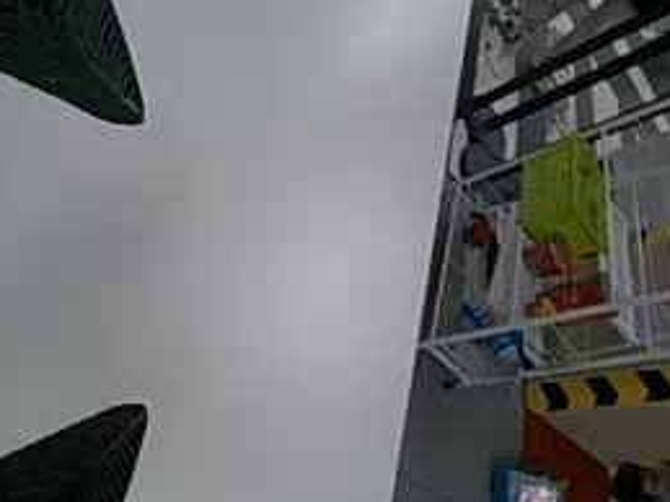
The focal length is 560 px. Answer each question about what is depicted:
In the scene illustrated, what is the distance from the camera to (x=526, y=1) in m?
3.688

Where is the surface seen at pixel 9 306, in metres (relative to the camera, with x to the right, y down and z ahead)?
(-0.149, 0.026, 0.264)

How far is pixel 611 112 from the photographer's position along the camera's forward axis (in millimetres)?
4711

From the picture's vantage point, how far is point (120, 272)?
30.6 centimetres

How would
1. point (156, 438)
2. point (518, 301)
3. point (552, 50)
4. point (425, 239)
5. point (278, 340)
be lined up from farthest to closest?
1. point (552, 50)
2. point (518, 301)
3. point (425, 239)
4. point (278, 340)
5. point (156, 438)

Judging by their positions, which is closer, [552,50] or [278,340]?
[278,340]

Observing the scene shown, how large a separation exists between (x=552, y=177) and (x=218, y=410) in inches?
64.53

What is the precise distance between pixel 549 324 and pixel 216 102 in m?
1.375

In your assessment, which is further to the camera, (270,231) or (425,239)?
(425,239)

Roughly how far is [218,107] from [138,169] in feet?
0.272

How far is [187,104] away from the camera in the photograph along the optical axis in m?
0.370

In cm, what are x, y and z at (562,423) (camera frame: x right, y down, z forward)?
(97.7, 73.9, 233.5)

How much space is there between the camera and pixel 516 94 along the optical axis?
10.053ft

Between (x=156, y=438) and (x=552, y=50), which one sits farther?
(x=552, y=50)

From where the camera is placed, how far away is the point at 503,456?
6.531 feet

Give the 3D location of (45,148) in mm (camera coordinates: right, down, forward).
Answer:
(-148, -52, 297)

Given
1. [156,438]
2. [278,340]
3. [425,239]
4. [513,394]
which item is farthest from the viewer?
[513,394]

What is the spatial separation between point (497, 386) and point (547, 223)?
73.6cm

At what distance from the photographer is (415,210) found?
52.5 centimetres

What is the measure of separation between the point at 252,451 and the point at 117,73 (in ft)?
0.766

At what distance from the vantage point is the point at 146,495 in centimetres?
28.3

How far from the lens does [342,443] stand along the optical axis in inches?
15.14

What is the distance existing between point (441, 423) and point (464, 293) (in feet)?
1.477
